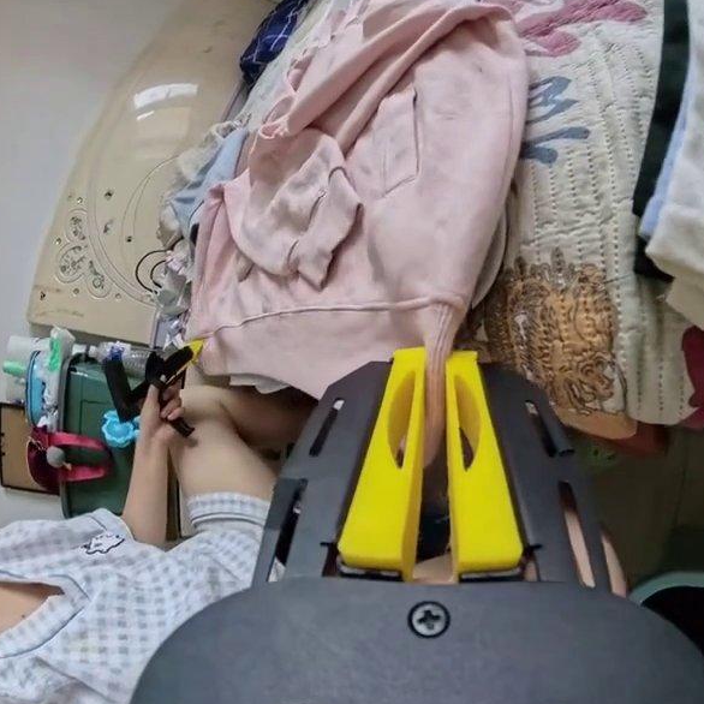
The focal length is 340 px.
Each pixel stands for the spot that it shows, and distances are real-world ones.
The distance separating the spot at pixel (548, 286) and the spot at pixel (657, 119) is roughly eighteen centimetres.
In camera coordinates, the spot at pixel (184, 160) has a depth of one hundred sixty-one centimetres.
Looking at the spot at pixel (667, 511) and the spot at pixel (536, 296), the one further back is the spot at pixel (667, 511).
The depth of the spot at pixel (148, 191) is one hundred eighty-two centimetres.
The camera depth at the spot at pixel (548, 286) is twenty-six centimetres.
